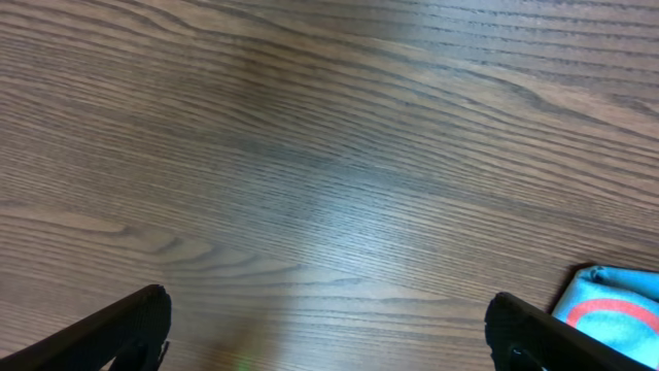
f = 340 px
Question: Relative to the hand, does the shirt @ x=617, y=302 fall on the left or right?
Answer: right

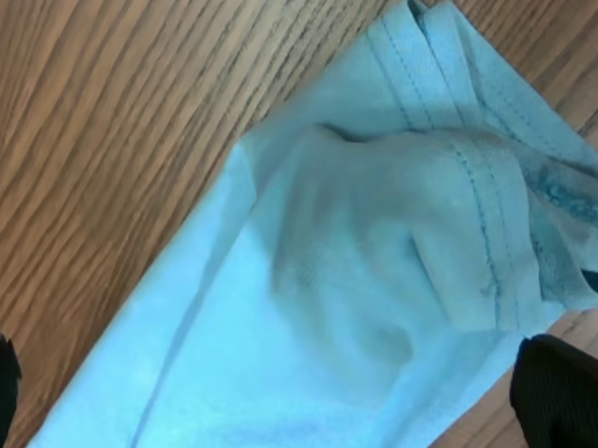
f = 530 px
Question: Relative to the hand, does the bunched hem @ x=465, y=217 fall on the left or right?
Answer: right

